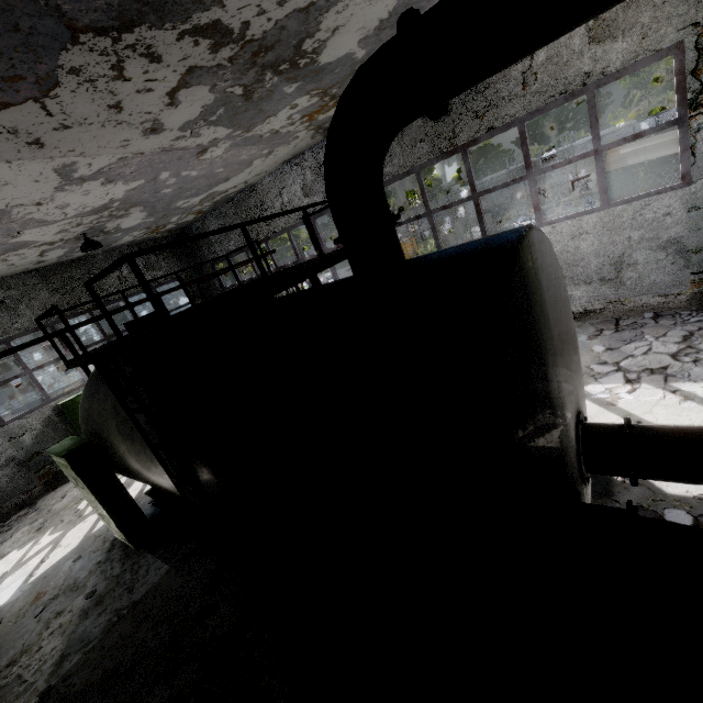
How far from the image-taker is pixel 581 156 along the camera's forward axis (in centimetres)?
764

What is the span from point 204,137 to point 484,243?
6716 millimetres

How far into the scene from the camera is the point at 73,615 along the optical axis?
242 inches

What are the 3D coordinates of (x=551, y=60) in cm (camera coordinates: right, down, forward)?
(409, -592, 716)

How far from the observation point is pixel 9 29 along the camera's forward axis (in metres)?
3.14

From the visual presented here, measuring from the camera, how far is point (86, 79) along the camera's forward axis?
4.14m

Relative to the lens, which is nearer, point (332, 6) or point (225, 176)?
point (332, 6)

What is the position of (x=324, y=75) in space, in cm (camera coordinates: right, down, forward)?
(-50, -509, 647)

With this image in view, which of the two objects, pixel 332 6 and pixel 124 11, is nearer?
pixel 124 11

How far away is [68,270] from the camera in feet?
42.4

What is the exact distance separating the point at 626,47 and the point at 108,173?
10160 millimetres

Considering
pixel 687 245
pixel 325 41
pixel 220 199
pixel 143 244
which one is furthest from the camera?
pixel 143 244

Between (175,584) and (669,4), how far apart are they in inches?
514

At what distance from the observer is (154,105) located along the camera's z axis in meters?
5.25

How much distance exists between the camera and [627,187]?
944 cm

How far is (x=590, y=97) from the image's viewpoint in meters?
7.14

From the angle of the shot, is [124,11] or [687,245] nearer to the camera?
[124,11]

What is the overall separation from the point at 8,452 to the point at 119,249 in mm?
8098

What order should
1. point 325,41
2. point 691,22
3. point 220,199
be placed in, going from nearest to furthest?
point 325,41 < point 691,22 < point 220,199

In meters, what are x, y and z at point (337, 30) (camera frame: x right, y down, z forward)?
(-0.20, -4.76, 5.21)

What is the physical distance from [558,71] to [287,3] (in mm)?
6014

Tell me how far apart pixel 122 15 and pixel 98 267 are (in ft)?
41.7

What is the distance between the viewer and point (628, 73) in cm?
671
